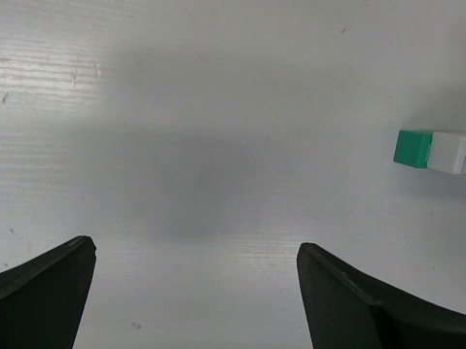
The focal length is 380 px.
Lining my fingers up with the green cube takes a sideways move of 7.2 in to the right.
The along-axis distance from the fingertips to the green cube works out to 6.6 in.
